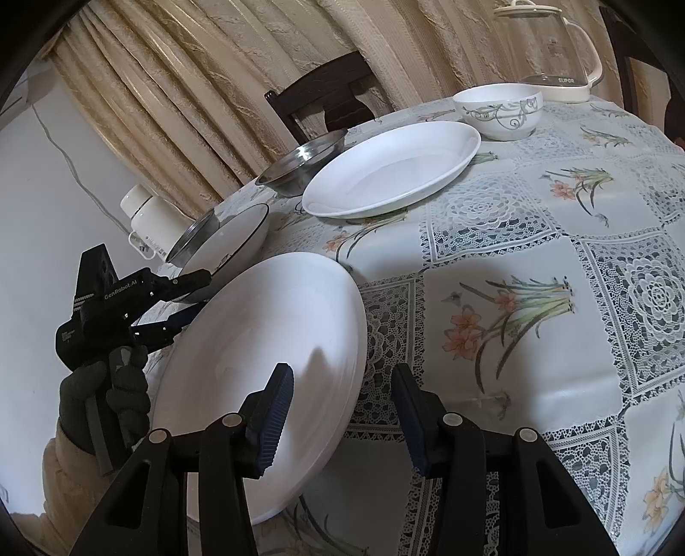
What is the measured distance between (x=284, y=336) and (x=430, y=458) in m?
0.132

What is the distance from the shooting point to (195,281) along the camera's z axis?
223 mm

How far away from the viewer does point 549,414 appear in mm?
78

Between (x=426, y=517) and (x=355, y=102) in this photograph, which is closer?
(x=426, y=517)

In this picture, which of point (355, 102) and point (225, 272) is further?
point (355, 102)

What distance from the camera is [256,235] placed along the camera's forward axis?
26.3 centimetres

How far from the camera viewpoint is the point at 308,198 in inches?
10.76

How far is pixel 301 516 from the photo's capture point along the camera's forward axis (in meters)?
0.100

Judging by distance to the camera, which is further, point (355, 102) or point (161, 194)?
point (161, 194)

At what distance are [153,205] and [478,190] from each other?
713mm

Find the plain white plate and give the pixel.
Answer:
[274, 359]

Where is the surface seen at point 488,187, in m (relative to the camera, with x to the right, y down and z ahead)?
(0.120, -0.094, 0.181)

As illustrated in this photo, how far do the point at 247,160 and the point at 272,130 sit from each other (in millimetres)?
146

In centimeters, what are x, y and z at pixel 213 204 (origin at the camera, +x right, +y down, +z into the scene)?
(-56.6, -41.6, 98.2)

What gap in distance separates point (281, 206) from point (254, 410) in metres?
0.362

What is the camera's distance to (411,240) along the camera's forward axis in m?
0.187

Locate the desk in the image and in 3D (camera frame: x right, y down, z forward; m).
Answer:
[535,240], at (0.120, -0.038, 0.131)

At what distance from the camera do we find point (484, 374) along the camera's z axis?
4.18 inches

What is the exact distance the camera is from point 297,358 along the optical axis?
15.9cm
